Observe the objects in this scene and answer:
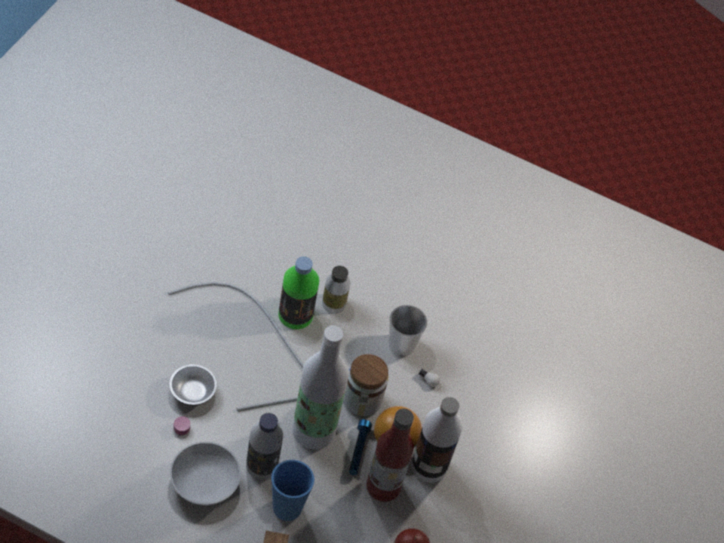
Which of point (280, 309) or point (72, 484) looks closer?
point (72, 484)

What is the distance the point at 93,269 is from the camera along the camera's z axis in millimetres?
2641

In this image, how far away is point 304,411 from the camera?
7.866 feet

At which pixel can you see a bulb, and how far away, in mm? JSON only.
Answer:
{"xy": [430, 378], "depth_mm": 2571}

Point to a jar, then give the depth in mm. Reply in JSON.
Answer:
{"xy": [366, 385], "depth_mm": 2450}

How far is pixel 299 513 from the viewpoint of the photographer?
2389 millimetres

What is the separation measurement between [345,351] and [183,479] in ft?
1.277

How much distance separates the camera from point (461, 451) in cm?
251.4

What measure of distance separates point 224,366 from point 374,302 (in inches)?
12.38

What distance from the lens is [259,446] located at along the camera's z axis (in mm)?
2348

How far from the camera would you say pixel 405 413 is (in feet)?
7.458

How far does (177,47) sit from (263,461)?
102.1 centimetres

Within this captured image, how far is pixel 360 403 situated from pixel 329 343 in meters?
0.266

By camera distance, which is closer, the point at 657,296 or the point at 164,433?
the point at 164,433

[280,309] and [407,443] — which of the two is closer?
[407,443]

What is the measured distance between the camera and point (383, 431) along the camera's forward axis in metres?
2.446

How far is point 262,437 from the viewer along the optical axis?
7.676ft

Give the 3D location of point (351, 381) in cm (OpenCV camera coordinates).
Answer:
(-1.9, 18.9, 247.0)

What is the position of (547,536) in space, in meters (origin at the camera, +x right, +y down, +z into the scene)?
(0.312, 0.447, 2.437)
